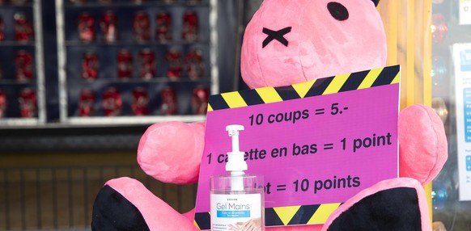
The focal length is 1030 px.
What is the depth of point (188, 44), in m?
4.825
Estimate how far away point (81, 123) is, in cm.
463.3
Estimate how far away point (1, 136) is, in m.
4.624
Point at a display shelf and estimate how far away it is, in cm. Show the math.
Pixel: (134, 44)
Opposite edges: (65, 44), (209, 42)
Span in the image = √((209 − 65)² + (44 − 42)²) = 144 px
True span ≈ 67.2 cm
Depth = focal length × true span / span in the image = 1030 × 67.2 / 144 = 480.7 cm
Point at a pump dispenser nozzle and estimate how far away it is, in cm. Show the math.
Pixel: (235, 153)
Opposite edges: (234, 125), (236, 174)
Span in the image = √((236 − 234)² + (174 − 125)²) = 49 px
True span ≈ 7.1 cm
Depth = focal length × true span / span in the image = 1030 × 7.1 / 49 = 149.2 cm
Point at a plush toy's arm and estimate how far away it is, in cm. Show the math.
Pixel: (421, 144)
Opposite edges: (419, 104), (423, 184)
Span in the image = √((423 − 419)² + (184 − 104)²) = 80 px
True span ≈ 11.7 cm
Depth = focal length × true span / span in the image = 1030 × 11.7 / 80 = 150.6 cm
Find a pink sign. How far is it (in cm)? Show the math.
Pixel: (308, 140)
Opposite edges: (201, 161), (396, 124)
Span in the image = √((396 − 201)² + (161 − 124)²) = 198 px
True span ≈ 29.7 cm
Depth = focal length × true span / span in the image = 1030 × 29.7 / 198 = 154.5 cm
